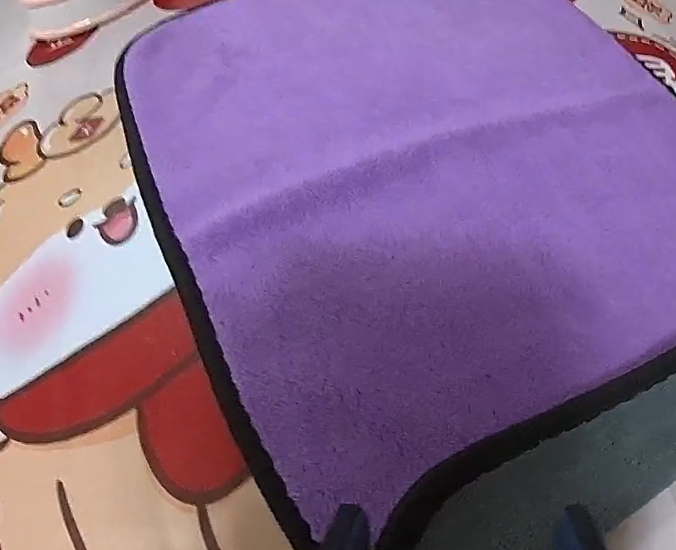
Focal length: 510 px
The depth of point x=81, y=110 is 24.2 cm.
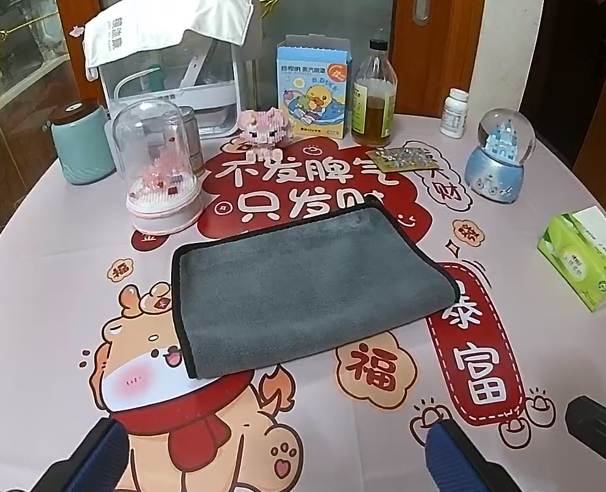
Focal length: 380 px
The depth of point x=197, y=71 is 58.9 cm.
